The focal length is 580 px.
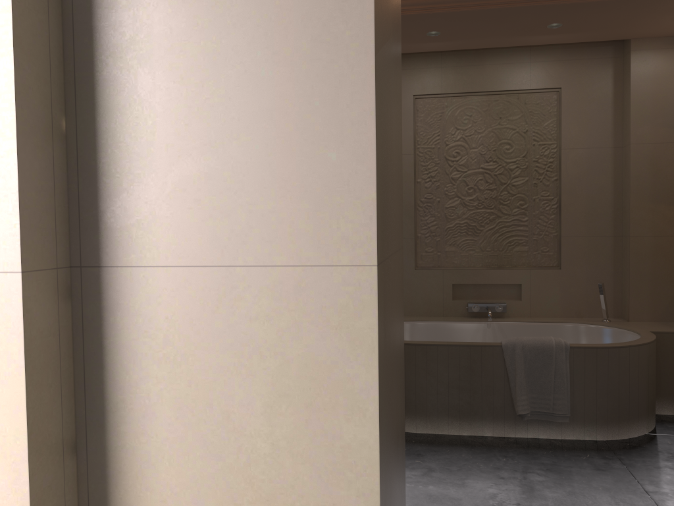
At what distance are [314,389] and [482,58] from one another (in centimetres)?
400

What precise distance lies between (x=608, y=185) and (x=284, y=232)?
3971 millimetres

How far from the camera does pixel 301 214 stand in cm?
85

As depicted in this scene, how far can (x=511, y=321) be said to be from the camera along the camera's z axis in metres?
4.23

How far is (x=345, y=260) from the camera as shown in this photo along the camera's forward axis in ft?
2.76

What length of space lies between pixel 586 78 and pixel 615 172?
0.71 metres

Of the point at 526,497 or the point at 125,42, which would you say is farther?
the point at 526,497

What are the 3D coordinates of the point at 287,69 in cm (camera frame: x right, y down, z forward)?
(-7, -26, 84)

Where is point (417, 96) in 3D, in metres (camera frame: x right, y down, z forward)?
(0.61, -1.19, 4.43)

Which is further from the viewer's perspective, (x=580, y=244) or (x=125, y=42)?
(x=580, y=244)

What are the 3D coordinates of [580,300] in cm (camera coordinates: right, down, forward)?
(179, 35, 429)

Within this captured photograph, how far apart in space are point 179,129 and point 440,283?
374 cm

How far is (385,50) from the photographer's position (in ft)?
3.34

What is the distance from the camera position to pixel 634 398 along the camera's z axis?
3.33 meters

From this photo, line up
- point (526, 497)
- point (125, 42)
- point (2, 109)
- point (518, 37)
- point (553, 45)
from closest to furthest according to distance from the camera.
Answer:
1. point (2, 109)
2. point (125, 42)
3. point (526, 497)
4. point (518, 37)
5. point (553, 45)

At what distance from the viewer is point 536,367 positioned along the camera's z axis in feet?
10.8

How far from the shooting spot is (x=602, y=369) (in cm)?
329

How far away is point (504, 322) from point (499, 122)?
4.86 feet

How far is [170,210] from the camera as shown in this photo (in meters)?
0.88

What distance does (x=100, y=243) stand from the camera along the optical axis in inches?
35.4

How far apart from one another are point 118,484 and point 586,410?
301 centimetres

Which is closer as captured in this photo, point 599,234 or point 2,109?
point 2,109

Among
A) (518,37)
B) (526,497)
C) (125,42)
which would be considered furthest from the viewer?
(518,37)
